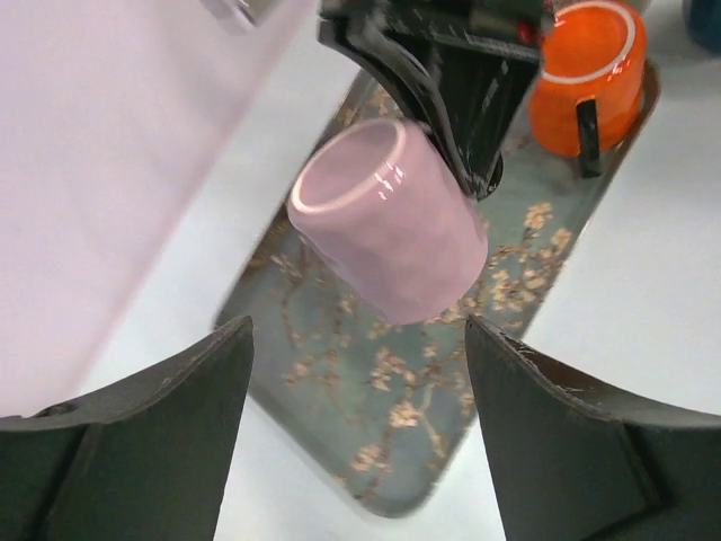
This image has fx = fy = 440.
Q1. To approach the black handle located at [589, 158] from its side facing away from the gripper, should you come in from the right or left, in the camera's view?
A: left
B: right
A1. B

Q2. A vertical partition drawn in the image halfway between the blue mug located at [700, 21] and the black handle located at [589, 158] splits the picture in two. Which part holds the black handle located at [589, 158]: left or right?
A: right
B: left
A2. B

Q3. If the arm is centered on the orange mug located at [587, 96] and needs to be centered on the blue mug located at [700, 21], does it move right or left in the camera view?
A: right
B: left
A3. A

